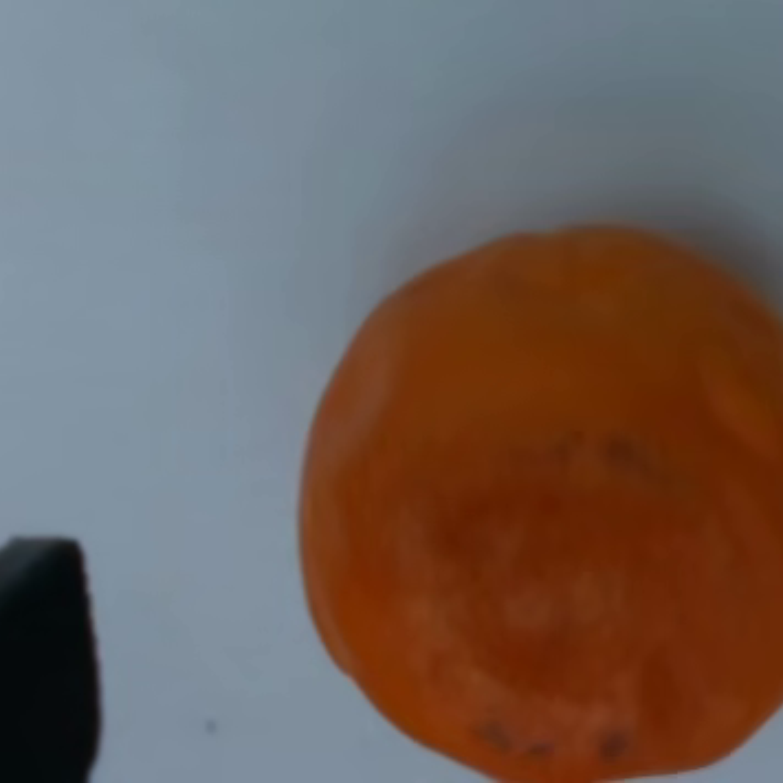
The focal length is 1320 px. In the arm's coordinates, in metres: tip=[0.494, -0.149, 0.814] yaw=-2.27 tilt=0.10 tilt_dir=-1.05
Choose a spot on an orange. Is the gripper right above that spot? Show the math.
Orange: pixel (581, 500)
Going straight down, the gripper lands at: (575, 421)
Offset right in the picture ~ 0.000 m
Offset up in the picture ~ -0.008 m
Picture right, in the arm's axes = (cos(yaw), sin(yaw)) = (cos(-2.27), sin(-2.27)) = (-0.644, -0.765)
Picture up, in the arm's axes = (-sin(yaw), cos(yaw)) = (0.765, -0.644)
Move = offset right * picture right + offset up * picture up = 0.000 * (-0.644, -0.765) + (-0.008) * (0.765, -0.644) = (-0.006, 0.005) m
Target = tip + move = (0.494, -0.149) + (-0.006, 0.005) = (0.488, -0.144) m
Length of the move = sqrt((-0.006)**2 + 0.005**2) = 0.008 m
Lined up (within 0.02 m)? 0.008 < 0.02, so yes
